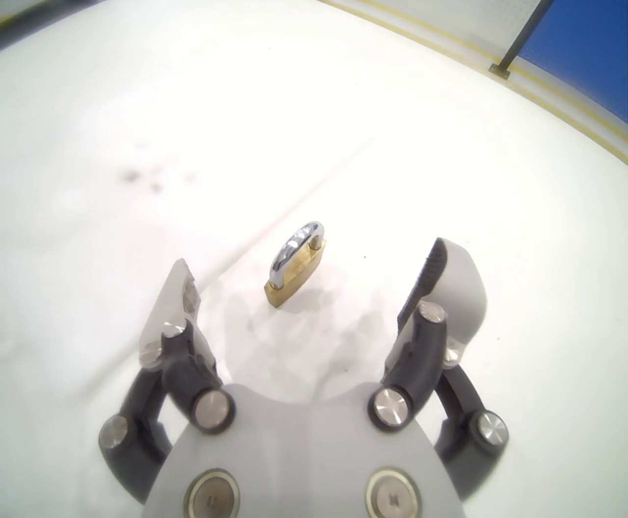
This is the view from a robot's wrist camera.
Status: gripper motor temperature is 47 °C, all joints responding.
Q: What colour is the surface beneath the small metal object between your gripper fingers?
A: The surface beneath it is white.
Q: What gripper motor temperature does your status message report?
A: The reported gripper motor temperature is 47 °C.
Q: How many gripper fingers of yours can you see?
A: You can see two gripper fingers.
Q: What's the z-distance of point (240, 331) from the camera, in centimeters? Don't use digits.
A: Fifteen centimetres.
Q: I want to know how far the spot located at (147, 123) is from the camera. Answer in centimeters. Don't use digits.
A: Twenty-one centimetres.
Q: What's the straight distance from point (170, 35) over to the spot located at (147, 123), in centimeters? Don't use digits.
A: Seventeen centimetres.
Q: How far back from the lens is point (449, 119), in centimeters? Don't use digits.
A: Twenty-five centimetres.
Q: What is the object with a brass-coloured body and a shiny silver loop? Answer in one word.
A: Padlock.
